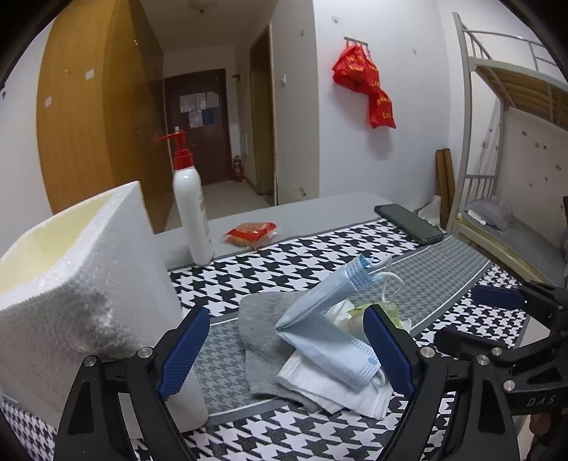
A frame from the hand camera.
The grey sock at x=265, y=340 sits 18.3 centimetres from the camera.
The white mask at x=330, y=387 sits 14.4 centimetres from the camera.
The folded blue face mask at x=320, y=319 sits 18.5 centimetres from the camera.
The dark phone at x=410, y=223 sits 38.1 centimetres from the camera.
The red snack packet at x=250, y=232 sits 35.6 centimetres from the camera.
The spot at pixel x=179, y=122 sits 281.7 centimetres from the camera.
